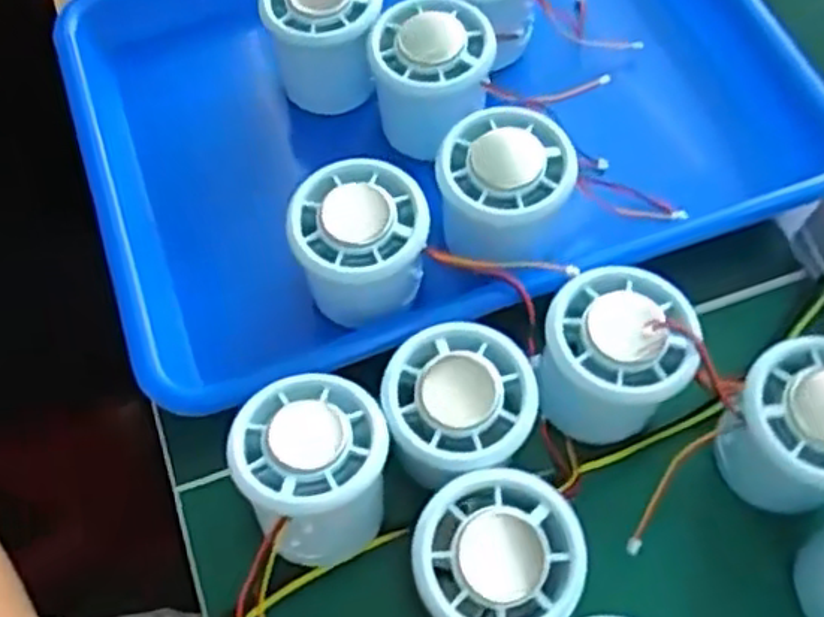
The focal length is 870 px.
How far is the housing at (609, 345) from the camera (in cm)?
35.0
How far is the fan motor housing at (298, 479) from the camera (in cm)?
33.2
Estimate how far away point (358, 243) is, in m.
0.347
